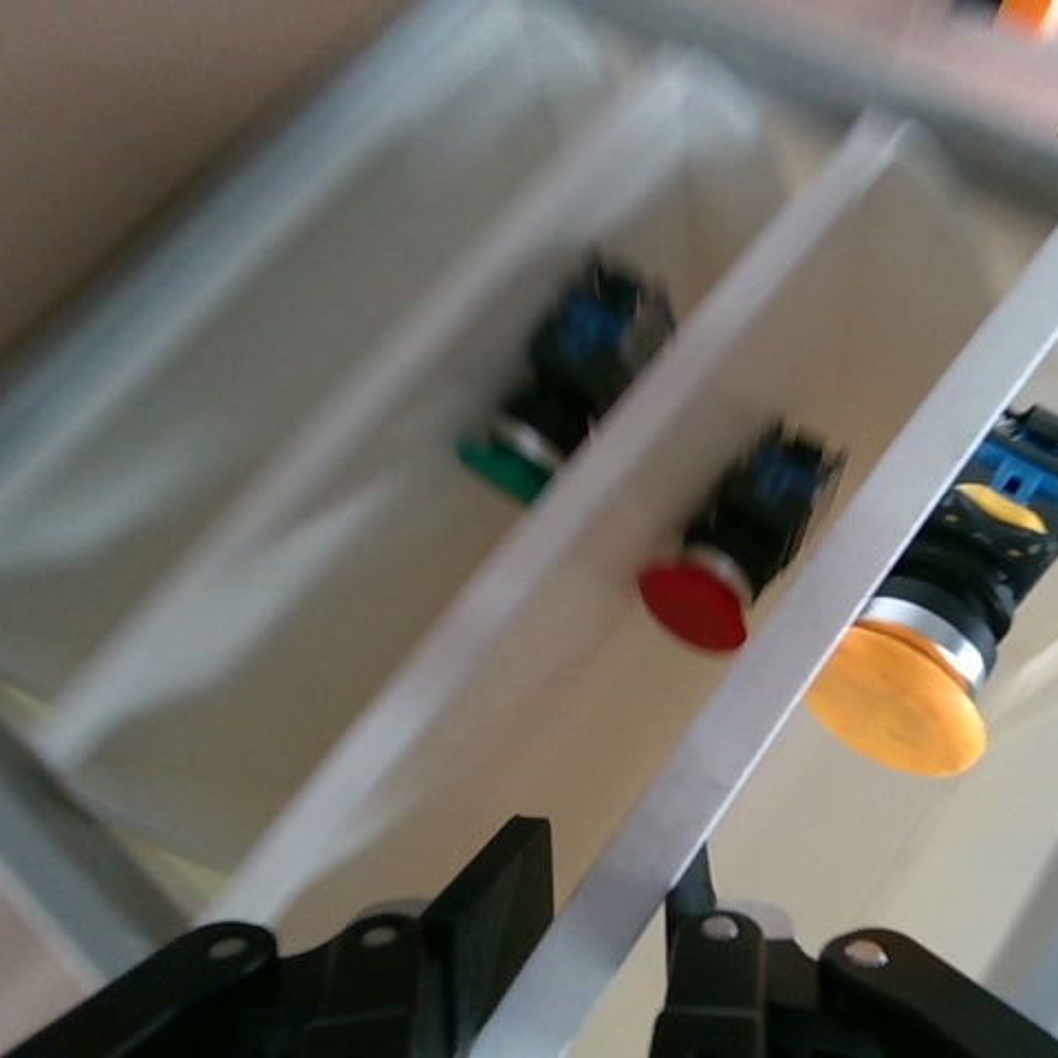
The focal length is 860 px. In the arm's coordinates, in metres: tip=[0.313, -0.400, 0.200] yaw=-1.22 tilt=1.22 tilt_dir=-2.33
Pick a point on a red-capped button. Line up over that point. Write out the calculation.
Red-capped button: pixel (695, 600)
Spot straight below the gripper: (33, 363)
Offset right in the picture ≈ 0.071 m
Offset up in the picture ≈ -0.045 m
Picture right, in the arm's axes = (cos(yaw), sin(yaw)) = (cos(-1.22), sin(-1.22)) = (0.344, -0.939)
Picture up, in the arm's axes = (-sin(yaw), cos(yaw)) = (0.939, 0.344)
Move = offset right × picture right + offset up × picture up = 0.071 × (0.344, -0.939) + (-0.045) × (0.939, 0.344) = (-0.018, -0.082) m
New position = tip + move = (0.313, -0.400) + (-0.018, -0.082) = (0.295, -0.482) m
Distance to move = √((-0.018)² + (-0.082)²) = 0.084 m
Lined up before moving (within 0.02 m)? 0.084 ≥ 0.02, so no
